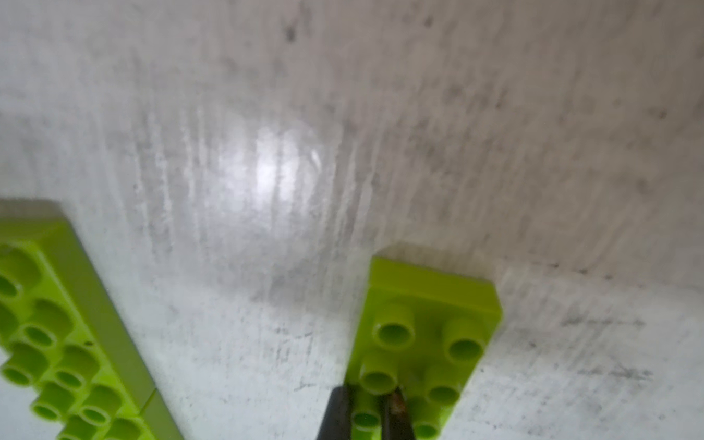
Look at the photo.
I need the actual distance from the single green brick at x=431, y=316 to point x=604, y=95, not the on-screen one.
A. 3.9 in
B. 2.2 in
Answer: B. 2.2 in
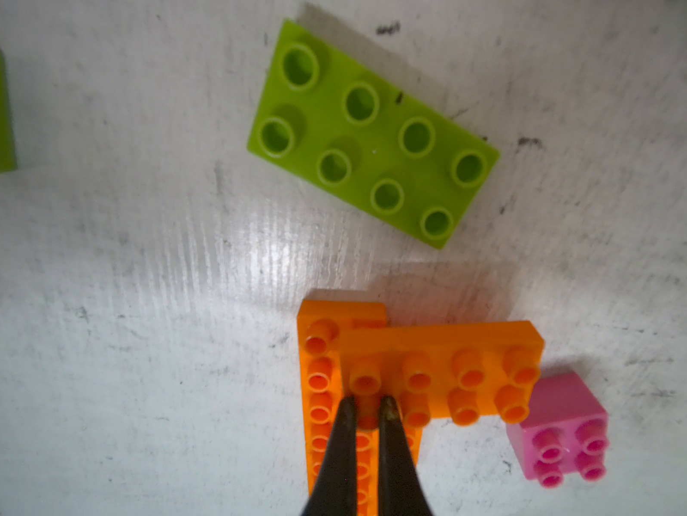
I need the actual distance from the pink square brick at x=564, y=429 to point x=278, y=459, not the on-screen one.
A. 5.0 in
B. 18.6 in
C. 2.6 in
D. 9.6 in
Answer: A. 5.0 in
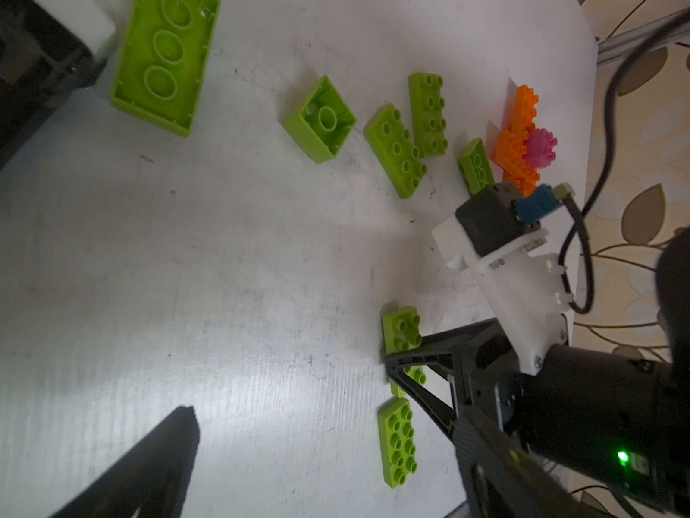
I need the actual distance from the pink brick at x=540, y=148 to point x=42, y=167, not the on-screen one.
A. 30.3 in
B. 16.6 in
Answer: B. 16.6 in
